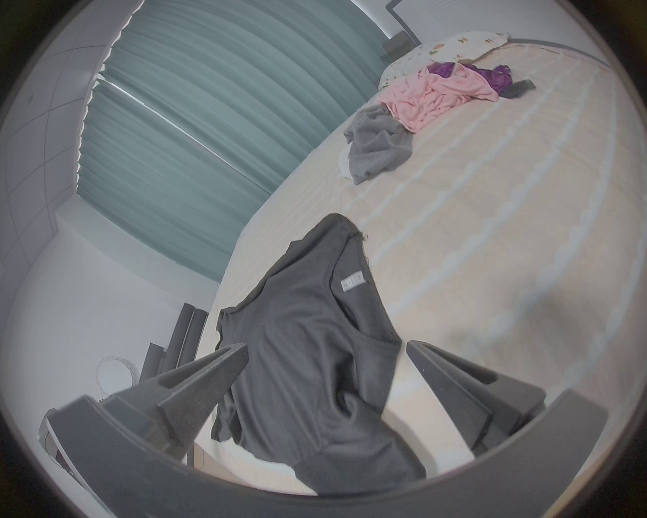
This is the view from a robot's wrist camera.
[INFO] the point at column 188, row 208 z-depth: 1.578 m
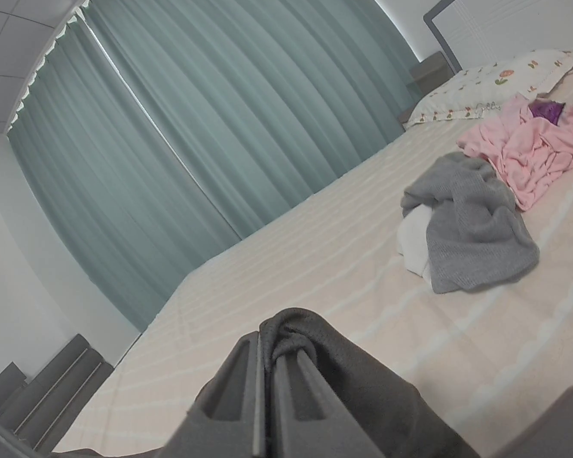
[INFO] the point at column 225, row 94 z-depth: 1.232 m
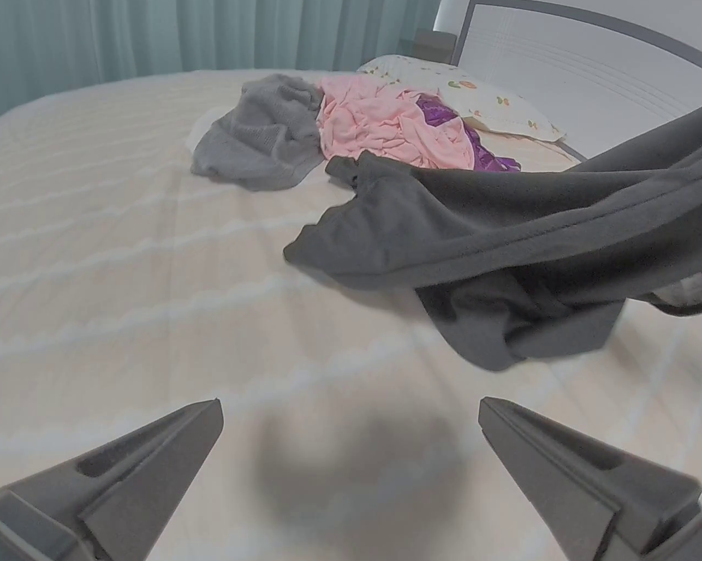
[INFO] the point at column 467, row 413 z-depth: 0.168 m
